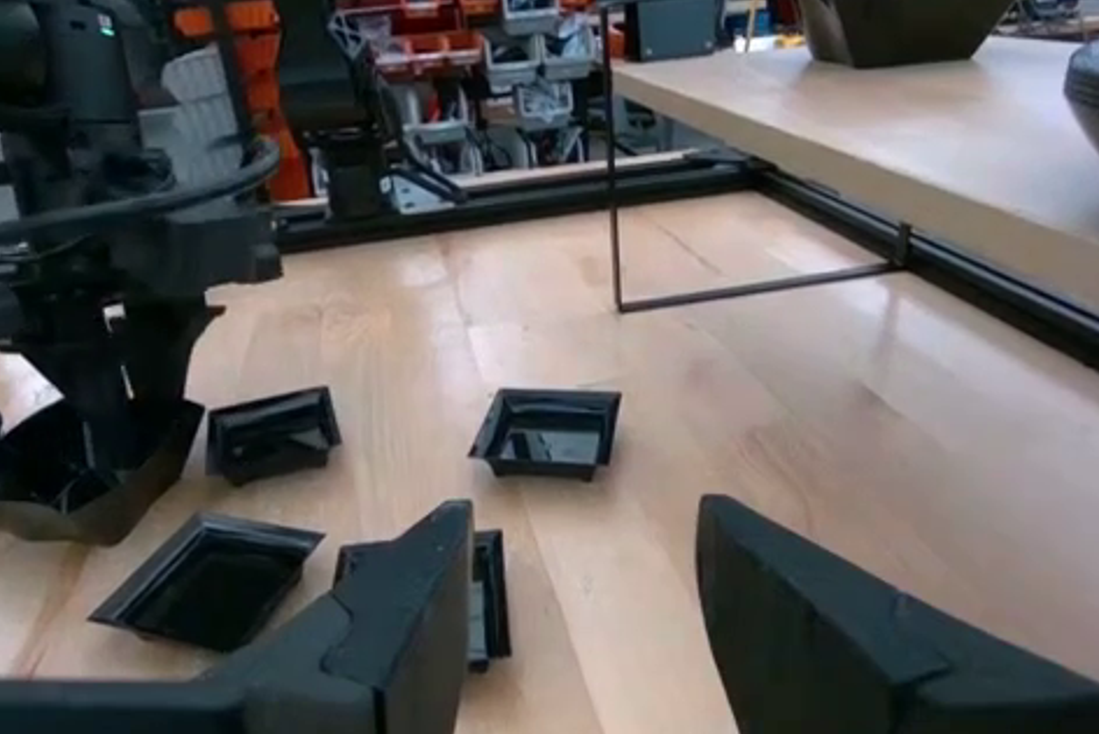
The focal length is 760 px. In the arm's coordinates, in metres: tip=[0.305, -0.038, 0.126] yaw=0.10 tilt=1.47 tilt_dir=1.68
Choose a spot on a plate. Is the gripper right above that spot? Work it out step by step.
Plate: at (73, 478)
Going straight down, the gripper lands: below the picture
Offset right in the picture ≈ -0.240 m
Offset up in the picture ≈ 0.232 m
Picture right, in the arm's axes = (cos(yaw), sin(yaw)) = (cos(0.10), sin(0.10)) = (0.995, 0.100)
Picture up, in the arm's axes = (-sin(yaw), cos(yaw)) = (-0.100, 0.995)
Move = offset right * picture right + offset up * picture up = -0.240 * (0.995, 0.100) + 0.232 * (-0.100, 0.995) = (-0.262, 0.207) m
Goal = tip + move = (0.305, -0.038) + (-0.262, 0.207) = (0.043, 0.169) m
Length of the move = sqrt((-0.262)^2 + 0.207^2) = 0.334 m
Lined up (within 0.02 m)? 0.334 >= 0.02, so no
